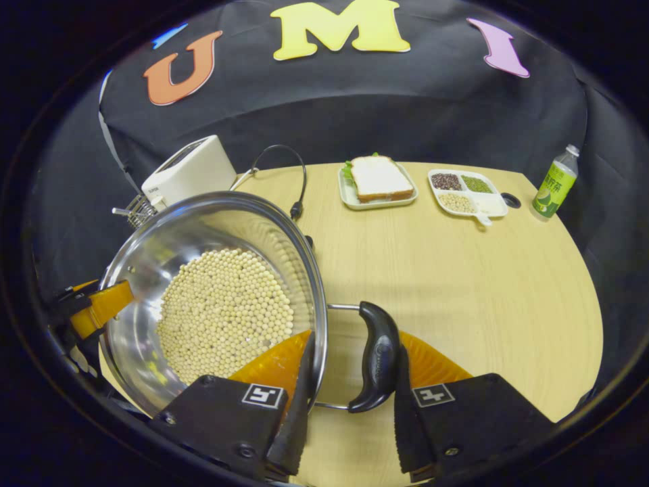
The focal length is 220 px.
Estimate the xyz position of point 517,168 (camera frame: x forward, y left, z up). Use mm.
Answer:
(510, -691, 327)

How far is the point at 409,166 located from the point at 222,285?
497 mm

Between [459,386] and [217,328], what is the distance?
7.78 inches

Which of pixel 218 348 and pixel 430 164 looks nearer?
pixel 218 348

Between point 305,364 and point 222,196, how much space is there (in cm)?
18.0

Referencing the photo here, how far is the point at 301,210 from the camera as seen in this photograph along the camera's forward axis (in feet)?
1.380

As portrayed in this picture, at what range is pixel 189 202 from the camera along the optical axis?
0.657ft

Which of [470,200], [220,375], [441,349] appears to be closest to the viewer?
[220,375]

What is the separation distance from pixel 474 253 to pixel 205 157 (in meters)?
0.576

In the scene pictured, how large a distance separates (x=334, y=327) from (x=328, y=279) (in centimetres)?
8.2

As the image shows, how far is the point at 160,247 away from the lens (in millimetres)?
207

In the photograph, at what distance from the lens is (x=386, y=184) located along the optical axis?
381 millimetres

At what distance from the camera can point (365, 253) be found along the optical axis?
333mm

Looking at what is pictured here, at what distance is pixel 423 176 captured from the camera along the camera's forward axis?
44.7 cm

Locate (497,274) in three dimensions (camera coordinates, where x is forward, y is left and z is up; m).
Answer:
(0.260, -0.270, -0.055)

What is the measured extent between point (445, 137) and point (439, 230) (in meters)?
0.405

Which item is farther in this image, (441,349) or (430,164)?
(430,164)

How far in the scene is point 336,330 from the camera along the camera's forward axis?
0.259 meters

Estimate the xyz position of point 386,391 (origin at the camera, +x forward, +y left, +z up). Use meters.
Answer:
(0.080, -0.028, -0.082)

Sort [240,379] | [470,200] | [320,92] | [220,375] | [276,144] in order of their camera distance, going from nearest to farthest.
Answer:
1. [240,379]
2. [220,375]
3. [470,200]
4. [320,92]
5. [276,144]

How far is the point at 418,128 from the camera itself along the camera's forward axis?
19.69 inches

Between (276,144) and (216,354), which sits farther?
(276,144)

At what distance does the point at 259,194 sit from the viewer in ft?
1.575
